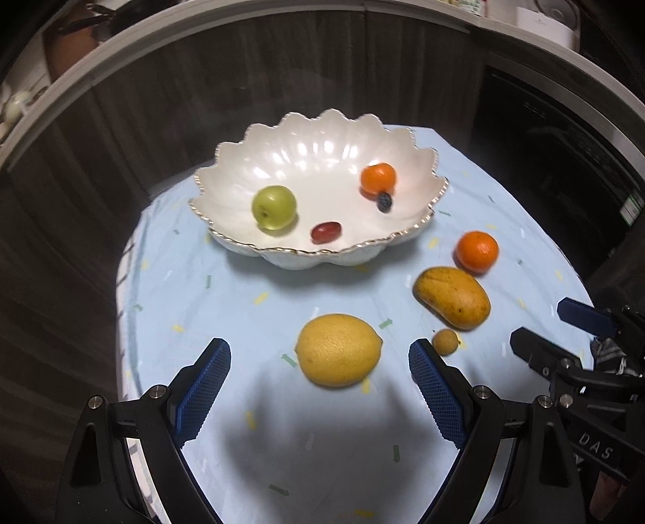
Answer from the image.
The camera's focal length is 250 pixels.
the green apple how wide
approx. 47 mm
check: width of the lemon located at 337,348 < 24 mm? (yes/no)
no
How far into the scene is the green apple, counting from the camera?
approx. 242 mm
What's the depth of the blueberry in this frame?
approx. 268 mm
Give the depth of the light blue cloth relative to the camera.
approx. 165 mm
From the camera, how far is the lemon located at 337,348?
approx. 154 mm
